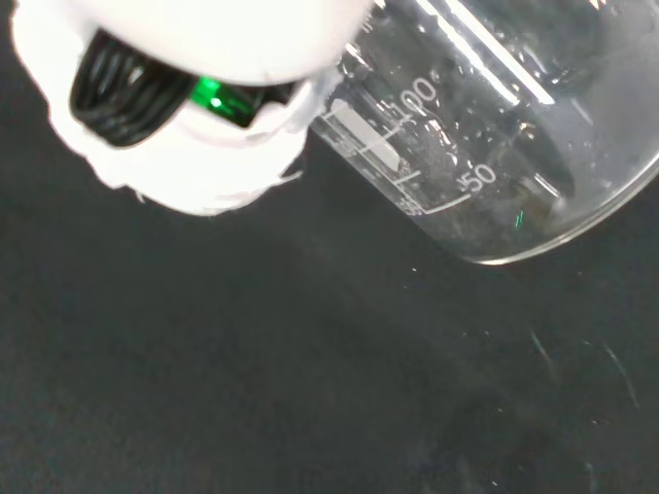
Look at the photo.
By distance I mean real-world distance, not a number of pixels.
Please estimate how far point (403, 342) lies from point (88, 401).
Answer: About 13.1 centimeters
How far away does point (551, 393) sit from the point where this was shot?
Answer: About 28.1 centimeters
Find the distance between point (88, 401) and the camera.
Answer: About 24.9 centimeters
